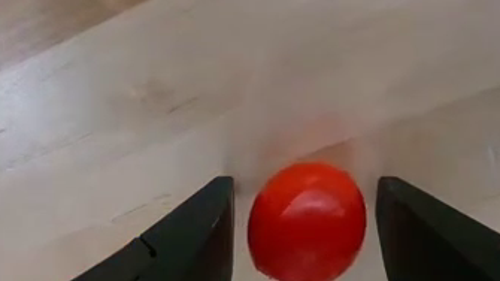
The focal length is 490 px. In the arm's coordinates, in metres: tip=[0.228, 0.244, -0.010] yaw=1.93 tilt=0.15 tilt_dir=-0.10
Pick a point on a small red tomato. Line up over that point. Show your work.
Small red tomato: at (306, 224)
Spot straight below the gripper: (314, 202)
Offset right in the image ≈ -0.002 m
Offset up in the image ≈ 0.006 m, ignoring height (the point only appears below the landing spot because of the viewpoint)
Image right, in the arm's axes = (cos(yaw), sin(yaw)) = (cos(1.93), sin(1.93)) = (-0.352, 0.936)
Image up, in the arm's axes = (-sin(yaw), cos(yaw)) = (-0.936, -0.352)
Move = offset right × image right + offset up × image up = -0.002 × (-0.352, 0.936) + 0.006 × (-0.936, -0.352) = (-0.005, -0.004) m
New position = tip + move = (0.228, 0.244) + (-0.005, -0.004) = (0.223, 0.240) m
Length of the move = √((-0.005)² + (-0.004)²) = 0.006 m
Lined up before the move (within 0.02 m)? 0.006 < 0.02, so yes
